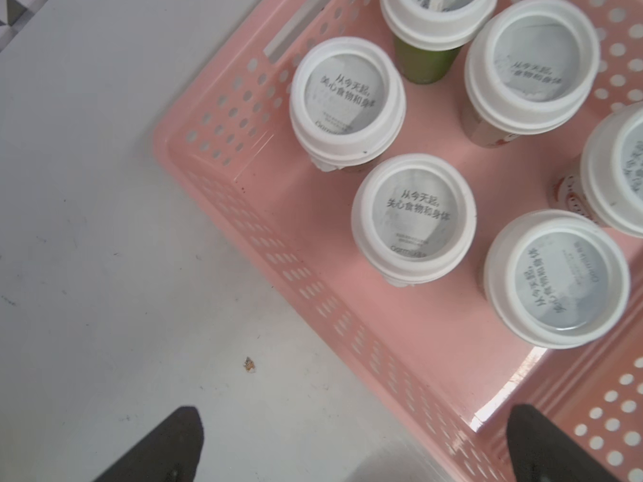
To get the tool pointing straight at the white-lidded yogurt cup located at (x=347, y=99), which way do I go and by how much? -> right by 0.9 centimeters, up by 6.5 centimeters
